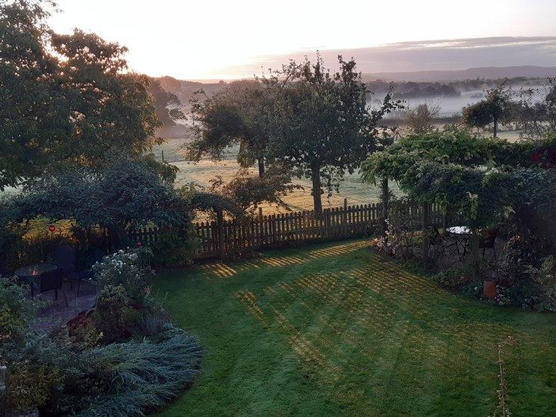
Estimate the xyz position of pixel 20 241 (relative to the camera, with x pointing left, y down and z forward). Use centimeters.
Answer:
(568, 72, 1180)

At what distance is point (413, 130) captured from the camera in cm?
2703

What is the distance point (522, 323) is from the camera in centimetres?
863

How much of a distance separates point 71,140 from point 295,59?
319 inches

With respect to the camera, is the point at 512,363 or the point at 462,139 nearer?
the point at 512,363

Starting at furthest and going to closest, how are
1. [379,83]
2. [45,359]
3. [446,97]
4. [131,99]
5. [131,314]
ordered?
[446,97] → [379,83] → [131,99] → [131,314] → [45,359]

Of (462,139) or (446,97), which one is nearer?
(462,139)

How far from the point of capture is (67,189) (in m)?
11.7

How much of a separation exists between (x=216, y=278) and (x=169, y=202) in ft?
6.78

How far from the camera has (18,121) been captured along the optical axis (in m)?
14.0

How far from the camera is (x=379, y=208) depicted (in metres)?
15.7

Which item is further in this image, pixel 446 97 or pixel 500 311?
pixel 446 97

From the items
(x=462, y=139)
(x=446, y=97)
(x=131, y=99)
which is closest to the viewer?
(x=462, y=139)

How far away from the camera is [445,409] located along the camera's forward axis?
6136 mm

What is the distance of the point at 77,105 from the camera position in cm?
1536

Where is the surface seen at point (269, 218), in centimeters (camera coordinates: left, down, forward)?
(24, 27, 1445)

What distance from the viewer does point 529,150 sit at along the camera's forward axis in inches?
548

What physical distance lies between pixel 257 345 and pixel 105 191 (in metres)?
5.70

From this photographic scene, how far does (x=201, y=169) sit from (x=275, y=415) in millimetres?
30073

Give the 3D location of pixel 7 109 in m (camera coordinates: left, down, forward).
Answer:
(7.08, -2.58, 13.96)

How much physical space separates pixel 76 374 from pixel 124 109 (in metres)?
11.3

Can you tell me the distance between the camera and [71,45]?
616 inches

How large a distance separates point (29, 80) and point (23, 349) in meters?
10.5
